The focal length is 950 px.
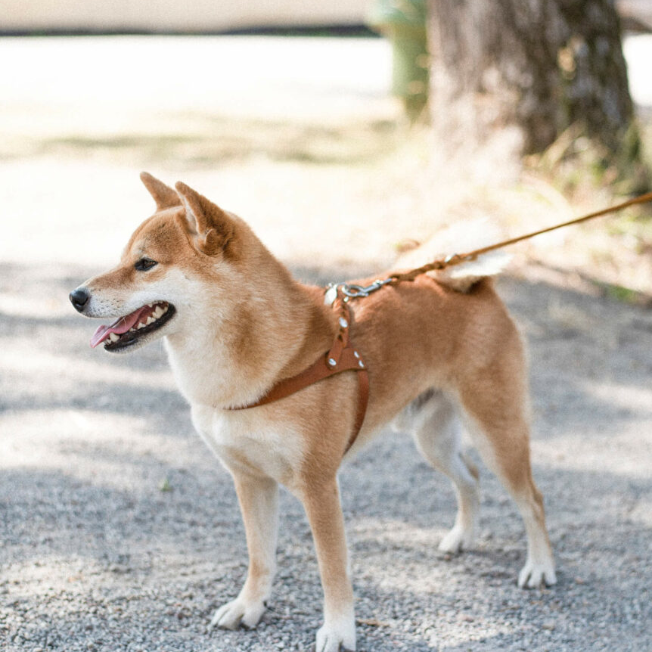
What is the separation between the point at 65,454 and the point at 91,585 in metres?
1.18

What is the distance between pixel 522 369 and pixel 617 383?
2.34 metres

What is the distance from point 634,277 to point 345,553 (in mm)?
4673

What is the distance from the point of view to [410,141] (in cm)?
944

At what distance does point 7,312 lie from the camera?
6.37m

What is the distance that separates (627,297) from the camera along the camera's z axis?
687 centimetres

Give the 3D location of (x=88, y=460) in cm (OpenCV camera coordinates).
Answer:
(-112, 63, 446)

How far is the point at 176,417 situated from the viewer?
502 centimetres

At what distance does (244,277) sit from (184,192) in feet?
1.14

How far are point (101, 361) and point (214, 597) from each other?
2.59 metres

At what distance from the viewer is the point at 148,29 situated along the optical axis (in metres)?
24.9

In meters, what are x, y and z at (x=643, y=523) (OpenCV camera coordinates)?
(1.39, 0.87, 4.13)

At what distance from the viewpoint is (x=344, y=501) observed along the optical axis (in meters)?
4.27

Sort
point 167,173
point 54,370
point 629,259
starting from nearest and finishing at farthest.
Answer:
point 54,370 < point 629,259 < point 167,173

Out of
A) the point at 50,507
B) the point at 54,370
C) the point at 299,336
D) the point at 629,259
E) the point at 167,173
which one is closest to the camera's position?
the point at 299,336

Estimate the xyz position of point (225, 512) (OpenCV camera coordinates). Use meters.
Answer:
(-0.44, 0.81, 4.08)

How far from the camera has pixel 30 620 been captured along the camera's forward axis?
3.19 metres

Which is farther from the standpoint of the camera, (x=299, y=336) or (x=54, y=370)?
(x=54, y=370)

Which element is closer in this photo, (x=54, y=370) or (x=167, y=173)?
(x=54, y=370)

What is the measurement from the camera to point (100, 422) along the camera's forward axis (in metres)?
4.91

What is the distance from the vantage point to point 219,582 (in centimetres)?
355

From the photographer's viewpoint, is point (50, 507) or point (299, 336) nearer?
point (299, 336)

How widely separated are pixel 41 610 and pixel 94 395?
2107 millimetres
